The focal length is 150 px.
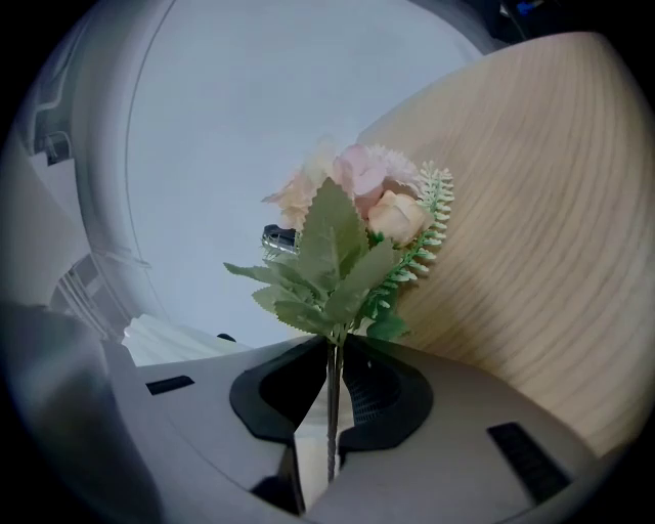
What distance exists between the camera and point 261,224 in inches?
28.20

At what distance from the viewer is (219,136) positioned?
0.468 meters

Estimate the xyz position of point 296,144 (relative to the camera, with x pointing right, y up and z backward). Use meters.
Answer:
(-0.154, 0.469, -0.535)

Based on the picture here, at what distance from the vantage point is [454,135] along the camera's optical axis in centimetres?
8.6

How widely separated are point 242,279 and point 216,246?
0.267 m

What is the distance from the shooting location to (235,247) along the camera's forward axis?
2.548 ft

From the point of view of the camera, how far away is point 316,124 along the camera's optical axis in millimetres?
494

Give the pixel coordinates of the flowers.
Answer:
(349, 235)

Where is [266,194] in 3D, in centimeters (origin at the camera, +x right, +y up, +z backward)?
(-30.7, 29.6, -64.0)

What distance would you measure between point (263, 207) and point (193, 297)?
1033 mm

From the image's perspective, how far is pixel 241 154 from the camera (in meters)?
0.527

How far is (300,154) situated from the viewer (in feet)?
1.825

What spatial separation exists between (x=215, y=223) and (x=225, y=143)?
0.399 metres

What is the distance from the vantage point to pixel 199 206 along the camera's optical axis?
24.64 inches
